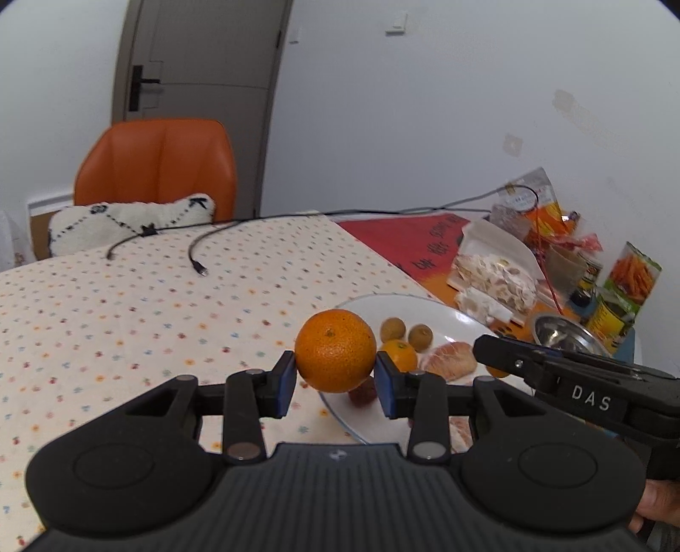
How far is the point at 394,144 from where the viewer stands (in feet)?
3.356

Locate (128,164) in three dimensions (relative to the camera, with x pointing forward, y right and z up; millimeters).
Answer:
(685, -579, 329)

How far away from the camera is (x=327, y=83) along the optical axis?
120.4cm

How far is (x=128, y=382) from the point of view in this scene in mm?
217

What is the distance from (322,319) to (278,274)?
0.894ft

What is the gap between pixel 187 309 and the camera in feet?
1.028

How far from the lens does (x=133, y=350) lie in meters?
0.248

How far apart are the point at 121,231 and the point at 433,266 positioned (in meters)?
0.708

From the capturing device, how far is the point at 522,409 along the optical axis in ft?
0.251

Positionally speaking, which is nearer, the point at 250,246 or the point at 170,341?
the point at 170,341

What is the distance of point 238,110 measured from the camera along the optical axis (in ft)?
4.835

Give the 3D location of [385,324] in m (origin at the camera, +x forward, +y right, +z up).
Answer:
(0.314, 0.047, -0.041)

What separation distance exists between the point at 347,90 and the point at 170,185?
81.0 cm

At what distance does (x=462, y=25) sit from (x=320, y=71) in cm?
73.1

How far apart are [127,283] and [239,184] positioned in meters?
1.546

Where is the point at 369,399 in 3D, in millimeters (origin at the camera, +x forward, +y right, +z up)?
(251, 26, -97)

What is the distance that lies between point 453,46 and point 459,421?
102.8cm

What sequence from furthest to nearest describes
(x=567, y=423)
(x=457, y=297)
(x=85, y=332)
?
(x=457, y=297), (x=85, y=332), (x=567, y=423)

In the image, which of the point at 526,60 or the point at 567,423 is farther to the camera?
the point at 526,60

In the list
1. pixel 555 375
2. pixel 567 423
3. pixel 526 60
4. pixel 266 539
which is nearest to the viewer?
pixel 266 539

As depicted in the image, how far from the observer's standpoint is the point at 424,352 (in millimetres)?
314

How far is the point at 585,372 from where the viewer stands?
101 millimetres

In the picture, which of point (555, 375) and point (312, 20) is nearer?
point (555, 375)
